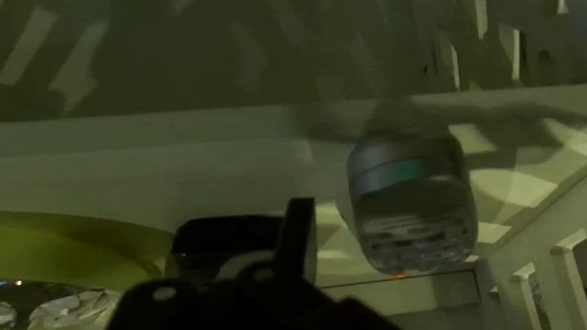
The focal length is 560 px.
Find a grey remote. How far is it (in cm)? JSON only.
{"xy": [411, 208], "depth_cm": 17.2}
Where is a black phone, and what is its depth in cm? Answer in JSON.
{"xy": [225, 245], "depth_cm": 21.7}
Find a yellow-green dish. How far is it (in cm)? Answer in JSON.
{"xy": [18, 238], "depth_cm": 19.2}
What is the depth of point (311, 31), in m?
0.478
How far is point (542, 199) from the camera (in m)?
0.260
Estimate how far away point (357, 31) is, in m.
0.483
